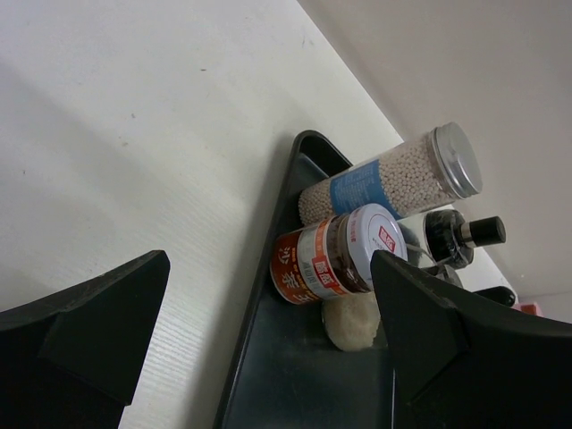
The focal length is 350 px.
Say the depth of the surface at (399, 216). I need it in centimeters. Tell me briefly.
The estimated depth of the surface at (399, 216) from the camera is 29 cm.
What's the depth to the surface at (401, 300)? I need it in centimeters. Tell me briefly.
The camera sees the surface at (401, 300) at a depth of 11 cm.
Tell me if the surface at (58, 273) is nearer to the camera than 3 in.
No
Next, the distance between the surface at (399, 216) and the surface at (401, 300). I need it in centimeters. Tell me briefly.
Straight-line distance, the surface at (399, 216) to the surface at (401, 300): 19 cm.
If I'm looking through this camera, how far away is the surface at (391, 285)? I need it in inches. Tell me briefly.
The surface at (391, 285) lies at roughly 5 in from the camera.
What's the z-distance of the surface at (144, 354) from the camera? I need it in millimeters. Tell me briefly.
Along the camera's viewing axis, the surface at (144, 354) is 129 mm out.
